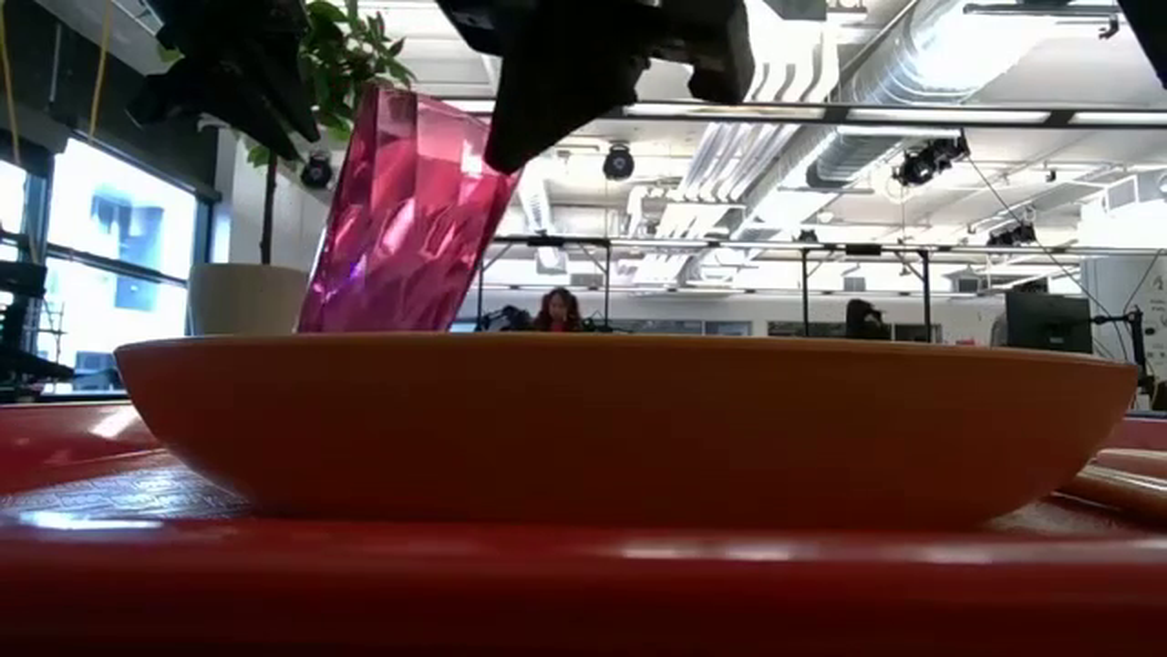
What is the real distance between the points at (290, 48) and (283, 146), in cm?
6.9
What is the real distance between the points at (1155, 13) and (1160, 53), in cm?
2.5
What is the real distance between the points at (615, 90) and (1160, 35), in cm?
35.6
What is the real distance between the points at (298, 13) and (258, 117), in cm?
9.4
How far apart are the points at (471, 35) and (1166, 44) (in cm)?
43.2
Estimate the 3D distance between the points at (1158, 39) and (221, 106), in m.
0.618
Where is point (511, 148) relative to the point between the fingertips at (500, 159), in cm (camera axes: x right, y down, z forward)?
0.6, -0.4, -0.5
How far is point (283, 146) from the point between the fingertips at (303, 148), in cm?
1.4
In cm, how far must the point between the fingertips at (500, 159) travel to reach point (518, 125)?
1.9
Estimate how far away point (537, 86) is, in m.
0.286
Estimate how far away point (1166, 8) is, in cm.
36.3
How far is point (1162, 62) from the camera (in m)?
0.377
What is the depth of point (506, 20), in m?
0.291
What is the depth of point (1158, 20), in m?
0.369
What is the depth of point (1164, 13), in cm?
36.5
